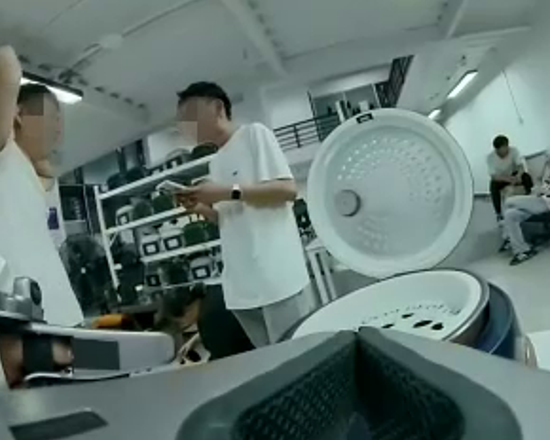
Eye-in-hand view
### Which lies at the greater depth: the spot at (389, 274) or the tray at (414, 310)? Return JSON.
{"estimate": "spot at (389, 274)"}

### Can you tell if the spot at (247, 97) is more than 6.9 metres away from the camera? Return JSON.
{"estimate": false}

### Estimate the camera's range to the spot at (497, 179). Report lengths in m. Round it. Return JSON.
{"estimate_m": 2.7}

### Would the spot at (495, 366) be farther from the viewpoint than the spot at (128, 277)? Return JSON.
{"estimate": false}

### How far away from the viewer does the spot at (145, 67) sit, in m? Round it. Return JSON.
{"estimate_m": 2.7}

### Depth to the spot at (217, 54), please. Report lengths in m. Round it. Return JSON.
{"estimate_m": 2.8}

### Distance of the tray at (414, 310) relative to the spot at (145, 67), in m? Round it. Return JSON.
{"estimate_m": 3.3}

